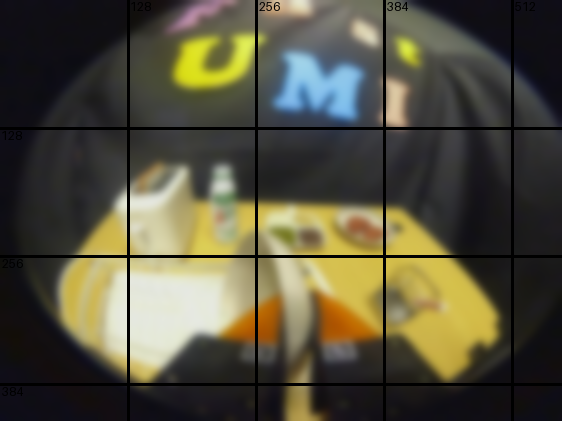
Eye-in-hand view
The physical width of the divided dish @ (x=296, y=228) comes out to one hundred fifty-one millimetres.
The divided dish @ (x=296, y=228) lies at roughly four hundred ninety millimetres from the camera.
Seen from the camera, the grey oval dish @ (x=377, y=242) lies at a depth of four hundred sixty-three millimetres.
